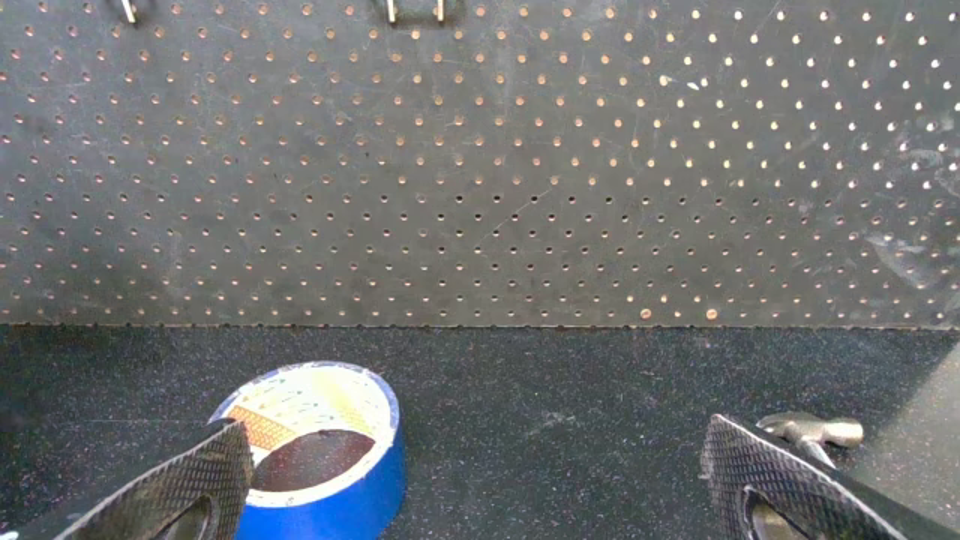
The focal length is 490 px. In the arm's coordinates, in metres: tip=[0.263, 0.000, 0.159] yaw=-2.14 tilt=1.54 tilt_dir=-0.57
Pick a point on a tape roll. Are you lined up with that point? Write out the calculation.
Tape roll: at (311, 398)
Spot straight below the gripper: below the image
Offset right in the image: about -0.096 m
Offset up in the image: about 0.133 m
Image right, in the arm's axes = (cos(yaw), sin(yaw)) = (cos(-2.14), sin(-2.14)) = (-0.539, -0.842)
Image up, in the arm's axes = (-sin(yaw), cos(yaw)) = (0.842, -0.539)
Move = offset right * image right + offset up * image up = -0.096 * (-0.539, -0.842) + 0.133 * (0.842, -0.539) = (0.164, 0.009) m
Goal = tip + move = (0.263, 0.000) + (0.164, 0.009) = (0.427, 0.009) m
Length of the move = sqrt(0.164^2 + 0.009^2) = 0.164 m
Lined up (within 0.02 m)? 0.164 >= 0.02, so no
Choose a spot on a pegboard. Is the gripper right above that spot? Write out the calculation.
Pegboard: at (537, 162)
Spot straight below the gripper: below the image
Offset right in the image: about 0.035 m
Offset up in the image: about 0.249 m
Image right, in the arm's axes = (cos(yaw), sin(yaw)) = (cos(-2.14), sin(-2.14)) = (-0.539, -0.842)
Image up, in the arm's axes = (-sin(yaw), cos(yaw)) = (0.842, -0.539)
Move = offset right * image right + offset up * image up = 0.035 * (-0.539, -0.842) + 0.249 * (0.842, -0.539) = (0.191, -0.164) m
Goal = tip + move = (0.263, 0.000) + (0.191, -0.164) = (0.454, -0.164) m
Length of the move = sqrt(0.191^2 + (-0.164)^2) = 0.252 m
Lined up (within 0.02 m)? 0.252 >= 0.02, so no
